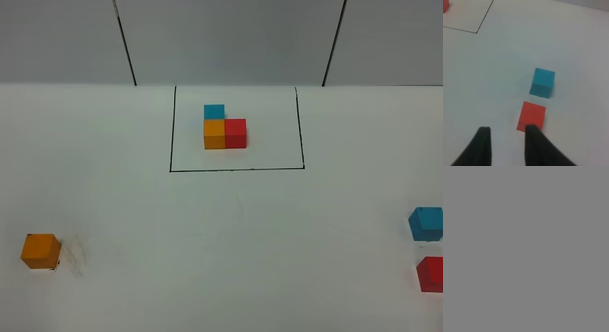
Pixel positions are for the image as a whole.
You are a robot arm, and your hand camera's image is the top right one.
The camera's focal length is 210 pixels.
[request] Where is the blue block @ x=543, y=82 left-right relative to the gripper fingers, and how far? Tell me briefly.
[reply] Measured left/right from the fingertips, the blue block @ x=543, y=82 sits 9.0 centimeters to the right.
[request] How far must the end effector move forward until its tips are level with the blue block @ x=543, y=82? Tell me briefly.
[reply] Looking down the gripper's axis, the fingertips are behind the blue block @ x=543, y=82 by 27.0 centimeters.
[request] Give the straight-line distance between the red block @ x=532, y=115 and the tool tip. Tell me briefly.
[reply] The red block @ x=532, y=115 lies roughly 24.4 centimeters from the fingertips.
